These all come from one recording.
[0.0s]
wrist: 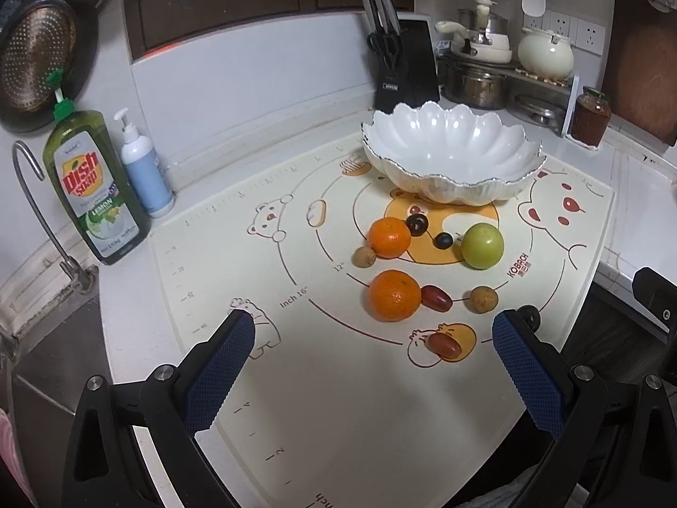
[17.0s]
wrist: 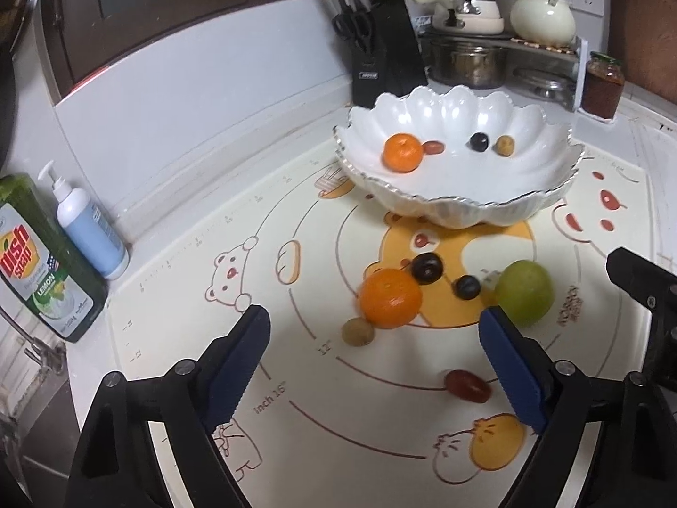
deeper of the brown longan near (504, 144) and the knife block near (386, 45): The knife block.
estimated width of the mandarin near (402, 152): 4.8 centimetres.
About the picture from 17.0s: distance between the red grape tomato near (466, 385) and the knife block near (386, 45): 51.4 centimetres.
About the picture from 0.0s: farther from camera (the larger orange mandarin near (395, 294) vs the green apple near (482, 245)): The green apple.
